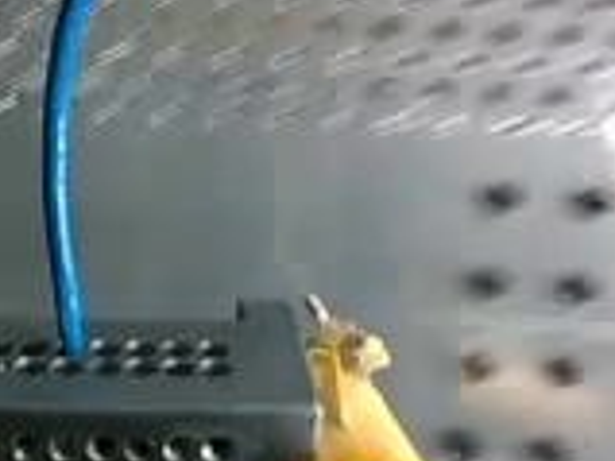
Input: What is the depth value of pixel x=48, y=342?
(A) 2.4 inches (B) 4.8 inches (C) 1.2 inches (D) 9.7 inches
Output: B
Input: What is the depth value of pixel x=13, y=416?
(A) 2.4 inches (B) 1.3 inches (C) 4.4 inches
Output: C
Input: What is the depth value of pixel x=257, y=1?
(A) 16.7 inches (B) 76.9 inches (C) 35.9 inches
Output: A
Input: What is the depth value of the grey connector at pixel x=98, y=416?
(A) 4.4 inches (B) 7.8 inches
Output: A
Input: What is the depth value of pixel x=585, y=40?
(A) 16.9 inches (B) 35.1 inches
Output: A
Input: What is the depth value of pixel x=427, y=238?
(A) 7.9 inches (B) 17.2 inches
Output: B
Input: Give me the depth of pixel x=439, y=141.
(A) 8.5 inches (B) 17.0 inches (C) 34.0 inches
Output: B
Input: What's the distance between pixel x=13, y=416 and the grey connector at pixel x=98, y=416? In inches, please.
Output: 0.3 inches
